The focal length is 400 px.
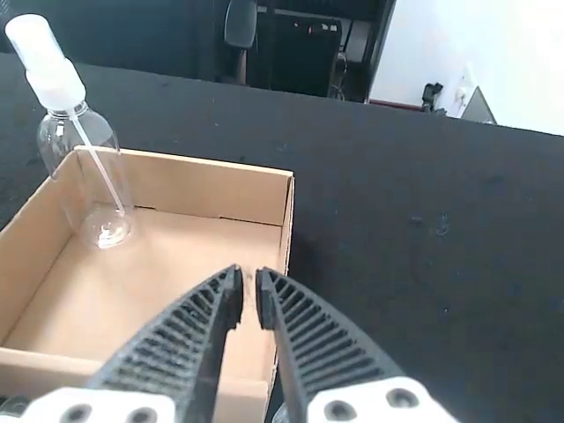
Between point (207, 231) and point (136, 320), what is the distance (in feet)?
0.261

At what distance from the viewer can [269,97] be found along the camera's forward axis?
434mm

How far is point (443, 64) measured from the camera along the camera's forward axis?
59.58 inches

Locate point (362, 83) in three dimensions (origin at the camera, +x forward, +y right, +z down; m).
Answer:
(1.832, 0.395, -0.567)

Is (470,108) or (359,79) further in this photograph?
(359,79)

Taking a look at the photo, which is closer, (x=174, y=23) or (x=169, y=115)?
(x=169, y=115)

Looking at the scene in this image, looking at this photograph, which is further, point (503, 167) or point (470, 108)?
point (470, 108)

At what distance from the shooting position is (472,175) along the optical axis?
0.364m

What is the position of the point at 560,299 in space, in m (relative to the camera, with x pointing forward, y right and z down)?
(0.276, 0.196, 0.064)

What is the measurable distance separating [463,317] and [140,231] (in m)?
0.228

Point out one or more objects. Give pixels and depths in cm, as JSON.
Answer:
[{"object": "capped bottle", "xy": [81, 146], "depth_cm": 21.8}]

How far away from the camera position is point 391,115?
1.395 feet

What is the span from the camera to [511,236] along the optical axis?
1.031 ft

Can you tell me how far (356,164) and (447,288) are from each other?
0.451ft

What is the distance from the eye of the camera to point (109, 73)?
444mm

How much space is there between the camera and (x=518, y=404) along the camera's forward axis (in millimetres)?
223

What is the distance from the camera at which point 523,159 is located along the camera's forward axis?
387mm

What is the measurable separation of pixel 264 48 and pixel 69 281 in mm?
1307
